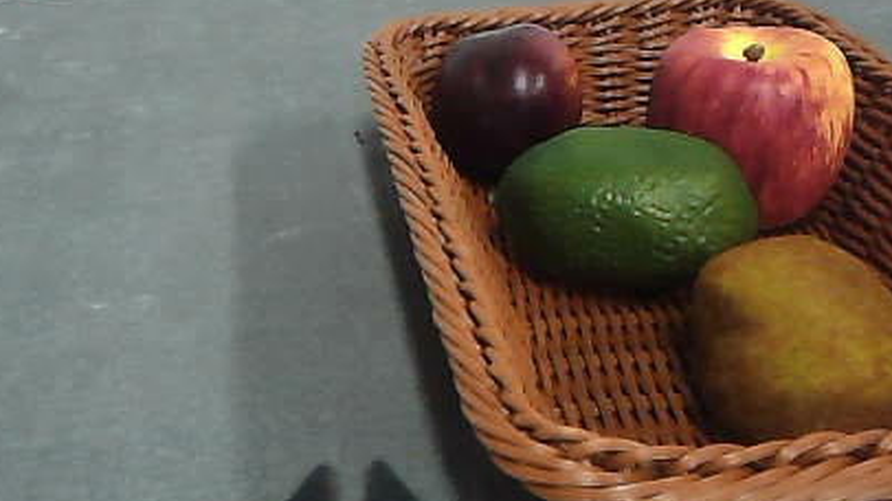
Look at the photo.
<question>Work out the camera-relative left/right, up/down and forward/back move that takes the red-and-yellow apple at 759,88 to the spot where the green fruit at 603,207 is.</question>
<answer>Left: 5.8 centimeters; down: 4.1 centimeters; back: 2.2 centimeters</answer>
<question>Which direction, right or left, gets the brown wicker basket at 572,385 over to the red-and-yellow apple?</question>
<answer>Right</answer>
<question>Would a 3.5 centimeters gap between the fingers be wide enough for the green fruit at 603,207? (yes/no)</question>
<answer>No</answer>
